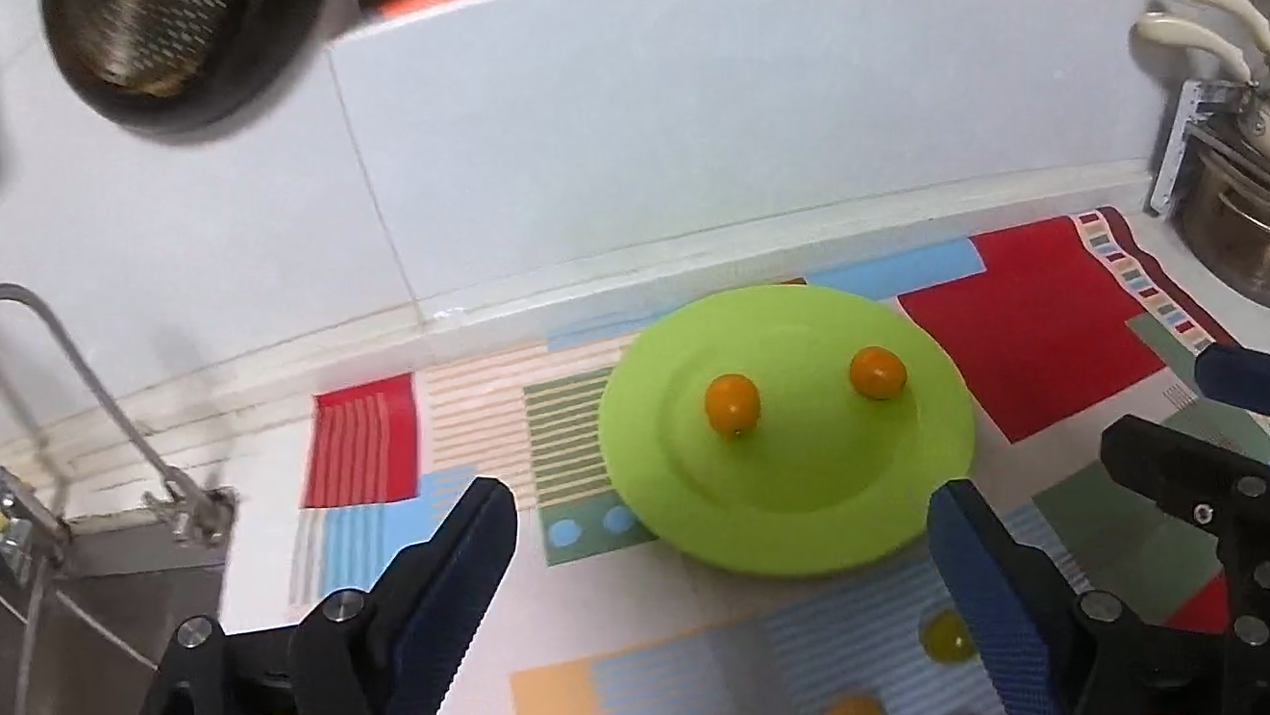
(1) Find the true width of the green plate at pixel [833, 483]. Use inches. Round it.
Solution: 8 in.
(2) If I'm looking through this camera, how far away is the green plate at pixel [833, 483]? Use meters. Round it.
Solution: 0.31 m.
